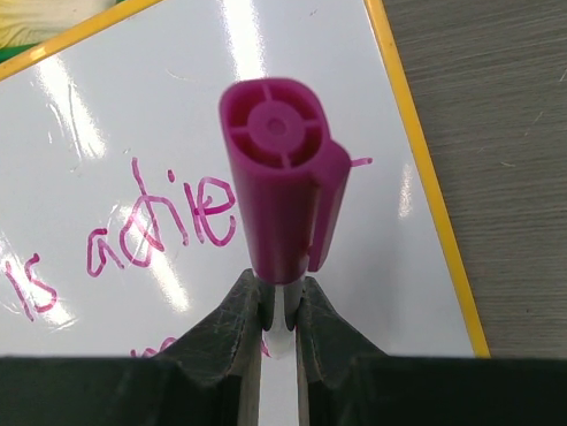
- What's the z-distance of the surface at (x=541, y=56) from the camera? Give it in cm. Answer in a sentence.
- Along the camera's viewing axis, the surface at (x=541, y=56) is 30.2 centimeters out.
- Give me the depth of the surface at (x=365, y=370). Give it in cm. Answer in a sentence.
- The distance from the camera to the surface at (x=365, y=370) is 3.7 centimeters.
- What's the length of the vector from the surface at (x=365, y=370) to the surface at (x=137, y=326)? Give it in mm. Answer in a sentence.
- Between the surface at (x=365, y=370) and the surface at (x=137, y=326), the distance is 187 millimeters.
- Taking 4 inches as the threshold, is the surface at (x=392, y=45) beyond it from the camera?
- yes
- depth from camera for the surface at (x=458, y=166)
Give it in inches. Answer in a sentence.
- The depth of the surface at (x=458, y=166) is 11.6 inches.
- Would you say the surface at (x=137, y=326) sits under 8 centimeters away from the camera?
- no
